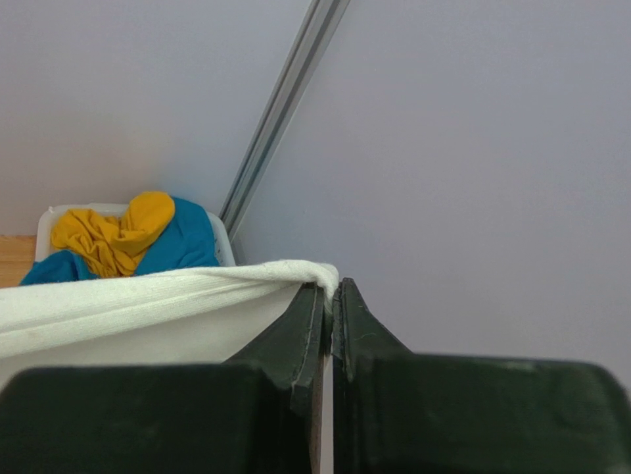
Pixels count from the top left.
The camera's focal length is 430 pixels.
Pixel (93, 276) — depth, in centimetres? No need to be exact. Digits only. 56
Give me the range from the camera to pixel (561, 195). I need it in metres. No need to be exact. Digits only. 0.29
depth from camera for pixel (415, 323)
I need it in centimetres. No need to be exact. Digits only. 40
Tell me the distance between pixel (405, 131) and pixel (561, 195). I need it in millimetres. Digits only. 166
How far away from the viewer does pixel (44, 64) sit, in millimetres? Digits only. 470
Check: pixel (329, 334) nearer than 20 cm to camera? Yes
